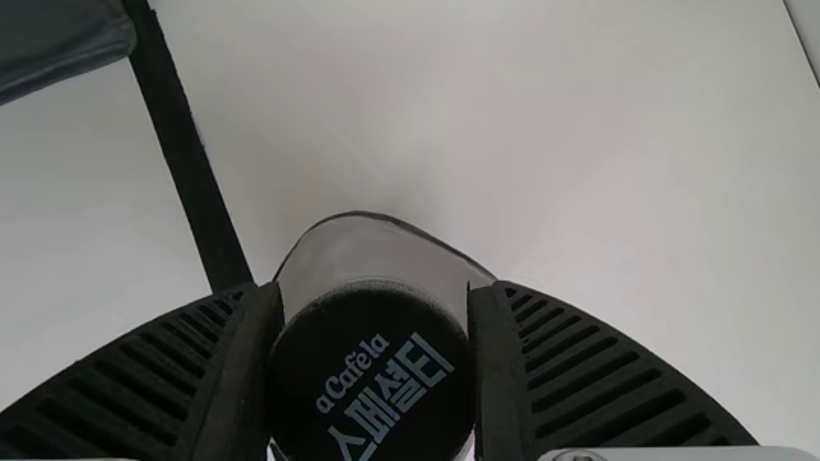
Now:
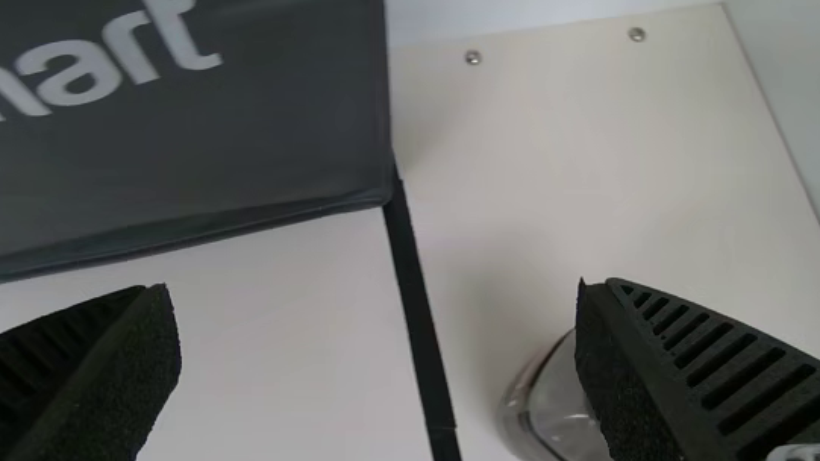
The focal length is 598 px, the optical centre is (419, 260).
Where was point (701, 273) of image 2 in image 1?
[604, 82]
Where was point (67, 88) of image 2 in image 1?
out of view
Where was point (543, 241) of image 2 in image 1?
[372, 71]
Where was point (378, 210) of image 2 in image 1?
[124, 61]
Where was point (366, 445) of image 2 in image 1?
hidden
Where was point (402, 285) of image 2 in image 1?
[175, 169]
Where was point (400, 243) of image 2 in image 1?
[164, 107]
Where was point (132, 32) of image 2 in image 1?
out of view
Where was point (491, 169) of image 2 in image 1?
out of view
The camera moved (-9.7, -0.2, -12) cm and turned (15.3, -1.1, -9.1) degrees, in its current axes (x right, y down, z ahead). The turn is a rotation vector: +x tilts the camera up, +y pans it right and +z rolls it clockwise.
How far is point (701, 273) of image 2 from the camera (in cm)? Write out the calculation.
Match in image 1: (604, 82)
Lens distortion: small
Corrected for the turn = (604, 82) rotated by (-15.3, 1.1, 9.1) degrees = (623, 276)
Disparity in x = 623 - 701 = -78 px
Pixels from centre = 623 - 419 = 204 px
Depth = (focal length * move right - pixels from centre * move ahead) / disparity = (598 * (-9.7) - 204 * (-12)) / (-78) = (-5800.6 - (-2448)) / (-78) = -3352.6 / (-78) = 43.0 cm
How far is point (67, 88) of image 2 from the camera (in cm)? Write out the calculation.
Match in image 1: out of view, so can't triangulate
Estimated depth ~ 22.7 cm
